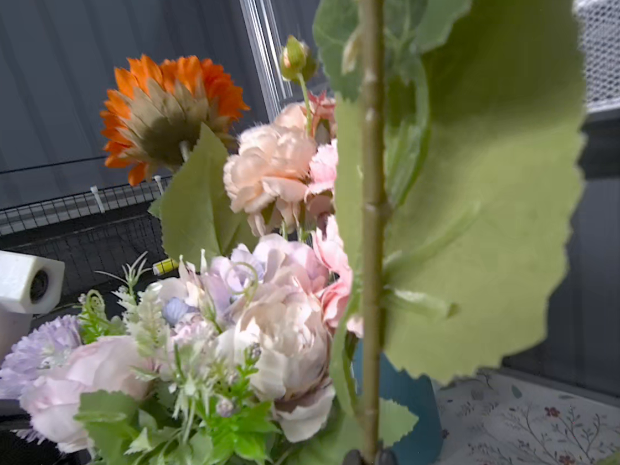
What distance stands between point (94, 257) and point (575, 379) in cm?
75.0

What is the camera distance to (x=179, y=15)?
72.1 centimetres

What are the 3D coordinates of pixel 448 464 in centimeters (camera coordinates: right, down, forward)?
(16.9, 26.5, 41.5)

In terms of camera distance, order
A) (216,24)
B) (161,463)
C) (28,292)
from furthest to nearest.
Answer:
1. (216,24)
2. (28,292)
3. (161,463)

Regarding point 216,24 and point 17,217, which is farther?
point 216,24

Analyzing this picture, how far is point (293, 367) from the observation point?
14.8 cm

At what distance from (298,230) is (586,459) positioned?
432 millimetres

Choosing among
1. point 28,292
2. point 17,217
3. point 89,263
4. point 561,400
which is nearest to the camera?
point 28,292

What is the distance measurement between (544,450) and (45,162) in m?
0.764

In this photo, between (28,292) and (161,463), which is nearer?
(161,463)

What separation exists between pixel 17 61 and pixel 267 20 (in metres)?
0.402

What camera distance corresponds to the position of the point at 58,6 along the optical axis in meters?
0.627

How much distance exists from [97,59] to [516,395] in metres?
0.787

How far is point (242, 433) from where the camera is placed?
143 millimetres

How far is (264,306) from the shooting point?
6.13 inches

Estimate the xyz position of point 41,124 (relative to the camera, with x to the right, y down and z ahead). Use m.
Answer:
(-0.372, -0.140, 0.614)

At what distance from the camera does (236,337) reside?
0.487 ft

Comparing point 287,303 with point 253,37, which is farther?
point 253,37

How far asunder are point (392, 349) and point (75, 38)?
2.372ft

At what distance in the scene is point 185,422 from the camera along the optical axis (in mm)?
154

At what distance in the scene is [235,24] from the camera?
0.778 m

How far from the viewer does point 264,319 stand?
0.498 feet

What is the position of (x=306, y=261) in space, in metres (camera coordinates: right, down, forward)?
(0.000, 0.012, 0.169)
